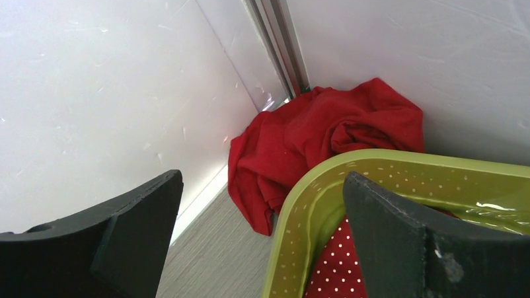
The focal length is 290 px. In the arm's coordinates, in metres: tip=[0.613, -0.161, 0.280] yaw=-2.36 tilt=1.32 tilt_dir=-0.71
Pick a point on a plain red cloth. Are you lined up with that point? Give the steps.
Plain red cloth: at (332, 122)
Where the gripper would land if it went straight down: (300, 213)
Gap right in the image ~ 0.034 m
Gap up in the image ~ 0.096 m
Image right, in the arm's axes = (cos(yaw), sin(yaw)) = (cos(-2.36), sin(-2.36)) = (-0.710, -0.704)
Image up, in the arm's axes = (-sin(yaw), cos(yaw)) = (0.704, -0.710)
Move = gap right * image right + gap up * image up = 0.034 * (-0.710, -0.704) + 0.096 * (0.704, -0.710) = (0.043, -0.092) m
Goal = tip + move = (0.613, -0.161) + (0.043, -0.092) = (0.656, -0.253) m
Distance to move = sqrt(0.043**2 + (-0.092)**2) = 0.102 m
Lined up (within 0.02 m)? 0.102 >= 0.02, so no
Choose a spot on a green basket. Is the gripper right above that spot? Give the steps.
Green basket: at (494, 193)
Where the gripper would land if it went straight down: (300, 213)
Gap right in the image ~ 0.156 m
Gap up in the image ~ 0.012 m
Image right, in the arm's axes = (cos(yaw), sin(yaw)) = (cos(-2.36), sin(-2.36)) = (-0.710, -0.704)
Image up, in the arm's axes = (-sin(yaw), cos(yaw)) = (0.704, -0.710)
Move = gap right * image right + gap up * image up = 0.156 * (-0.710, -0.704) + 0.012 * (0.704, -0.710) = (-0.102, -0.118) m
Goal = tip + move = (0.613, -0.161) + (-0.102, -0.118) = (0.511, -0.279) m
Distance to move = sqrt((-0.102)**2 + (-0.118)**2) = 0.156 m
Lined up (within 0.02 m)? 0.156 >= 0.02, so no
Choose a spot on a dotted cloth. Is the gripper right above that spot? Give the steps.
Dotted cloth: at (336, 278)
Where the gripper would land if it went straight down: (300, 213)
Gap right in the image ~ 0.017 m
Gap up in the image ~ -0.051 m
Image right, in the arm's axes = (cos(yaw), sin(yaw)) = (cos(-2.36), sin(-2.36)) = (-0.710, -0.704)
Image up, in the arm's axes = (-sin(yaw), cos(yaw)) = (0.704, -0.710)
Move = gap right * image right + gap up * image up = 0.017 * (-0.710, -0.704) + (-0.051) * (0.704, -0.710) = (-0.048, 0.024) m
Goal = tip + move = (0.613, -0.161) + (-0.048, 0.024) = (0.565, -0.137) m
Distance to move = sqrt((-0.048)**2 + 0.024**2) = 0.054 m
Lined up (within 0.02 m)? 0.054 >= 0.02, so no
